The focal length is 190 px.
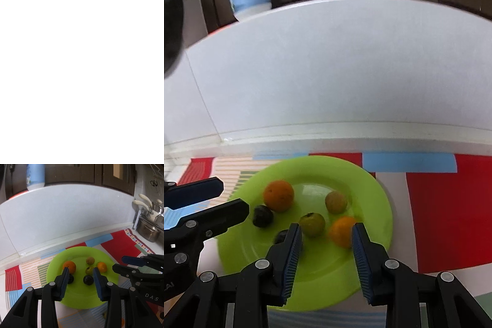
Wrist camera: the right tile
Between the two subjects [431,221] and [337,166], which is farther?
[337,166]

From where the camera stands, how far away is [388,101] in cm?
25.2

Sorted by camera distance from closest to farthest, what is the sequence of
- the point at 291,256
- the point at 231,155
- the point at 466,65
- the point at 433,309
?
the point at 433,309 → the point at 291,256 → the point at 466,65 → the point at 231,155

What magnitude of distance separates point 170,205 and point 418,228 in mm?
256

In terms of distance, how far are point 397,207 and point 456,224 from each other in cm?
8.5

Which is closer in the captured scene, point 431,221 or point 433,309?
point 433,309

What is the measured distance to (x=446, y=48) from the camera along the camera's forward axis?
0.180 metres

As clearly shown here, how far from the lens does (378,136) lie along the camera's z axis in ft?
0.913

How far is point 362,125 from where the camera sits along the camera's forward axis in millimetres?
283

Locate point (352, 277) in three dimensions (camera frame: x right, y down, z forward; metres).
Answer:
(0.024, 0.108, 0.157)

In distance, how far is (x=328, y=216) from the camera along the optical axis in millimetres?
227

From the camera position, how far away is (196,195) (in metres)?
0.127

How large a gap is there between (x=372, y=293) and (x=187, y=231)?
0.095 m

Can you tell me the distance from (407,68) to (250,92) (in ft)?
0.765

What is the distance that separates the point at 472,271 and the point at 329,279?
0.167 meters

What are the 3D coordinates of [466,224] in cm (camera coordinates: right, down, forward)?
(18.2, 7.4, 18.9)

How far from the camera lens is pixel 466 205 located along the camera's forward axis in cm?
20.8

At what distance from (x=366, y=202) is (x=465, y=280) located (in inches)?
6.23

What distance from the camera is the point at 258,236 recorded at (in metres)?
0.215

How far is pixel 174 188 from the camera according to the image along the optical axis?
0.111m

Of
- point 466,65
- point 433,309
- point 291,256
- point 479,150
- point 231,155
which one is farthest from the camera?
point 231,155

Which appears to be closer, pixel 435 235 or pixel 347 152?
pixel 435 235

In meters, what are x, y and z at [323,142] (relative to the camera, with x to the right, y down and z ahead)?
(-0.006, -0.035, 0.297)
